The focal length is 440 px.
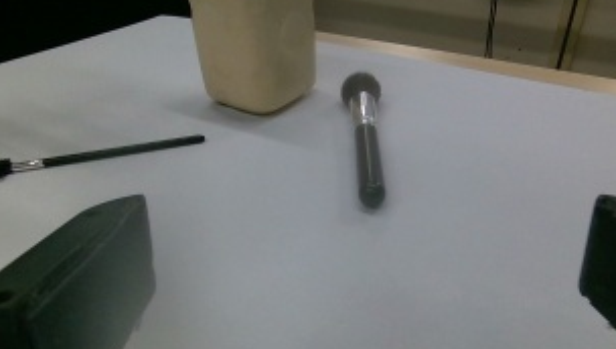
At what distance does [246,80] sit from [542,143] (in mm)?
229

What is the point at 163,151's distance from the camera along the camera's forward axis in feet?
1.099

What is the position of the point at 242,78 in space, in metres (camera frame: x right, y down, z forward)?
(-0.052, -0.077, 0.357)

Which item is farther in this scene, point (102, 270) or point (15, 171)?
point (15, 171)

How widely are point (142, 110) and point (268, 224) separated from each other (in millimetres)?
209

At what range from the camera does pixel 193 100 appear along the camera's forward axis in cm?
41.2

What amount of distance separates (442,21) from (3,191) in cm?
145.3

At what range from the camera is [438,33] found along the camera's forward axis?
4.951 ft

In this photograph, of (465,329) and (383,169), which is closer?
(465,329)

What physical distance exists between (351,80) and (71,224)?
315 millimetres

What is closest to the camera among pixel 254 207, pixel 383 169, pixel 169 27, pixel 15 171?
pixel 254 207

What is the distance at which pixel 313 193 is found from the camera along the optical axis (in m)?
0.279

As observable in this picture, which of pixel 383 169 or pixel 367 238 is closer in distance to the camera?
pixel 367 238

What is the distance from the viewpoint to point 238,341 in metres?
0.191

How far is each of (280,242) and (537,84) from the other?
0.302 meters

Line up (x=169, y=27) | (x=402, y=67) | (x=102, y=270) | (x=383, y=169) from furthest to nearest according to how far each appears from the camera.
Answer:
(x=169, y=27), (x=402, y=67), (x=383, y=169), (x=102, y=270)

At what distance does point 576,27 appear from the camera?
1.287 meters

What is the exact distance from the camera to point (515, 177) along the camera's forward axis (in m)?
0.279

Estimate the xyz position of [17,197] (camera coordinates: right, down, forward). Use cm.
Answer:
(-19.0, 1.5, 29.4)

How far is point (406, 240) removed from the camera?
0.237 metres

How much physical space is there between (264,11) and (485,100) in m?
0.200

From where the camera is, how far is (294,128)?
13.86 inches

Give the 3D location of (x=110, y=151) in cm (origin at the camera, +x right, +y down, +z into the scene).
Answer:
(-14.6, -1.7, 33.2)
